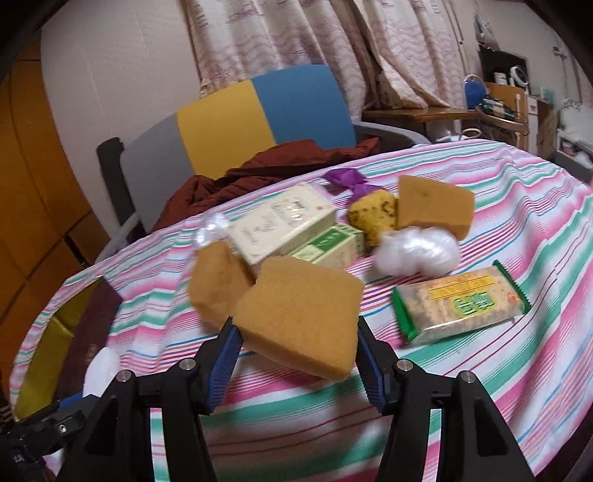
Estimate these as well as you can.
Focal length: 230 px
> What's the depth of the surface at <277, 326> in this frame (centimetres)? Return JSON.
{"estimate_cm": 10.3}
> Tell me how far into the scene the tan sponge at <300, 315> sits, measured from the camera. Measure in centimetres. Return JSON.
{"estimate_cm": 10.7}
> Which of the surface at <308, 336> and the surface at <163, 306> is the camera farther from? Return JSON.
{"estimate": "surface at <163, 306>"}
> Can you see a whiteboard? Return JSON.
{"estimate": false}
